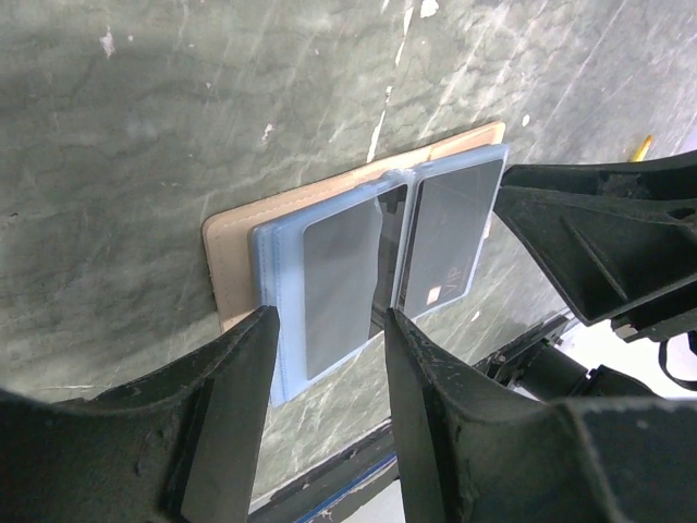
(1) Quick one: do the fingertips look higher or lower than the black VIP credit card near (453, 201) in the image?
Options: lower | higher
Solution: lower
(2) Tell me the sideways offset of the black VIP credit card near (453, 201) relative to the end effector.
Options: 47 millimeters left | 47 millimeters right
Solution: 47 millimeters right
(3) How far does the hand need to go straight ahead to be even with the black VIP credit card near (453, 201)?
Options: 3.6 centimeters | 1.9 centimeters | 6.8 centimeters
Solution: 6.8 centimeters
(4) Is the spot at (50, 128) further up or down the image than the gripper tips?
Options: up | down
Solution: up
